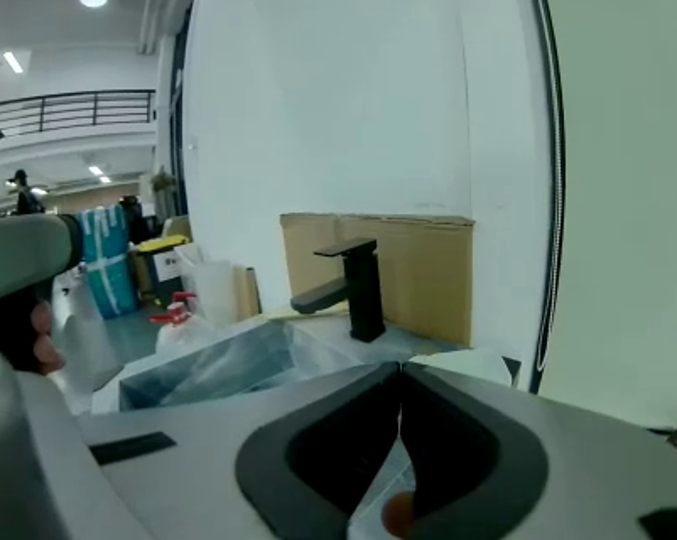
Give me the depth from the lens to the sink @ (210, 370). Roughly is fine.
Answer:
50 cm.
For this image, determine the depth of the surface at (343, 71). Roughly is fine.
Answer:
49 cm.
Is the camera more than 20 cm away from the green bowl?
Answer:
Not found.
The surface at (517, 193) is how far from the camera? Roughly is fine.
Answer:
28 cm.
